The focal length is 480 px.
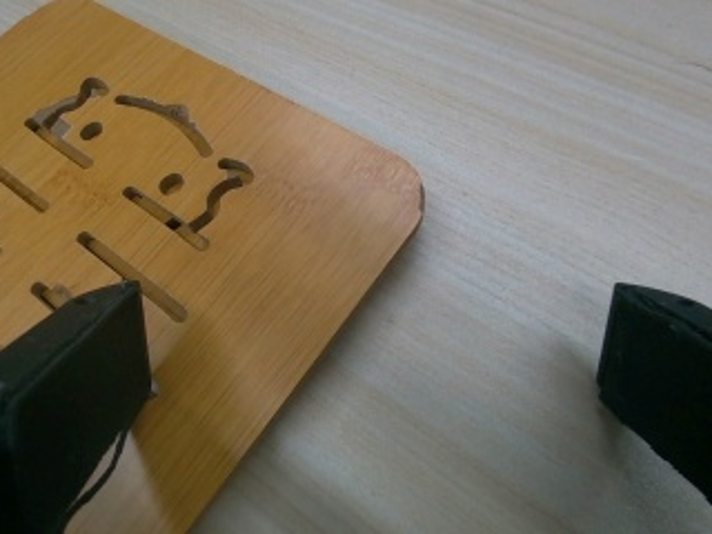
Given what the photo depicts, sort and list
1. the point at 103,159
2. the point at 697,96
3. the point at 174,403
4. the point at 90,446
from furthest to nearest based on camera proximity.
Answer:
the point at 697,96, the point at 103,159, the point at 174,403, the point at 90,446

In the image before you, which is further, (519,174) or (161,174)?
(519,174)

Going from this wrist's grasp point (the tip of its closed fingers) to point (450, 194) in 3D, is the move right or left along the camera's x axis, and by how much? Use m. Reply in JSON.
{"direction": "right", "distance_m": 0.022}

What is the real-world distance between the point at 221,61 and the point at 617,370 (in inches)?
5.44

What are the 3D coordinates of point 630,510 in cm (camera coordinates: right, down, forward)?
(5.3, 4.7, 9.6)

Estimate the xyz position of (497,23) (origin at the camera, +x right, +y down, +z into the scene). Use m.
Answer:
(0.043, -0.075, 0.150)

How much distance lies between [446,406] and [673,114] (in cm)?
10.0

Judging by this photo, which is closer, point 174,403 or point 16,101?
point 174,403

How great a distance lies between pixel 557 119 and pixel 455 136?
2.8 cm

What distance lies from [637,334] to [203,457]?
0.251 ft

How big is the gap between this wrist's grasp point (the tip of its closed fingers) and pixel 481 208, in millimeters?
39

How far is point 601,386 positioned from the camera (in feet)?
0.328

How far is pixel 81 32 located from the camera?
0.134 metres

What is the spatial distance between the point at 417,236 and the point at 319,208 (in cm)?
3.2

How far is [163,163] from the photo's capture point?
0.108 m

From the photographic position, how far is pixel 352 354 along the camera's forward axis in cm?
11.1

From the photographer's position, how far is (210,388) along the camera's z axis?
9.1 centimetres

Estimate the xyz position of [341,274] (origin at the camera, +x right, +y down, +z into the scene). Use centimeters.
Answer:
(-0.3, 0.2, 9.5)

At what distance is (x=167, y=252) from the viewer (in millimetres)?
98

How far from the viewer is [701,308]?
0.076 metres

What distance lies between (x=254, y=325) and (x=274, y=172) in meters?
0.034

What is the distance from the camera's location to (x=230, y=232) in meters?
0.099

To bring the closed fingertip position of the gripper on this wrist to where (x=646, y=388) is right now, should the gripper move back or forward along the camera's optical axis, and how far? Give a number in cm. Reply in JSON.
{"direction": "back", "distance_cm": 3.3}

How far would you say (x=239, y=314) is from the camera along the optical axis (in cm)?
9.3

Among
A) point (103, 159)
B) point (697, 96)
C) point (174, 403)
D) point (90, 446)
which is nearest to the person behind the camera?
point (90, 446)

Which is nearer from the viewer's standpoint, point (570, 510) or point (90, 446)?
point (90, 446)

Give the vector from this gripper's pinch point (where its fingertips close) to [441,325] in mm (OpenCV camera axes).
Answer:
(17, 5, 1)
